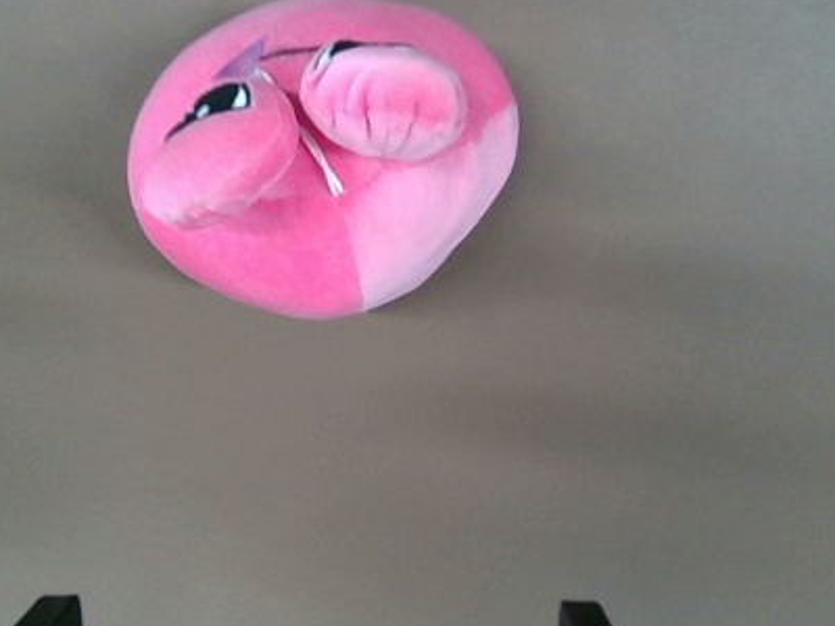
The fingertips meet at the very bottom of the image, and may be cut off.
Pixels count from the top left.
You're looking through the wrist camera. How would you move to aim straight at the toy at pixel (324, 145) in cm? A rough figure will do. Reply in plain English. Shift 1 cm left and 11 cm up.
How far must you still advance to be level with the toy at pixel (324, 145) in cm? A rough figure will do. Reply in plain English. That'd be 15 cm.
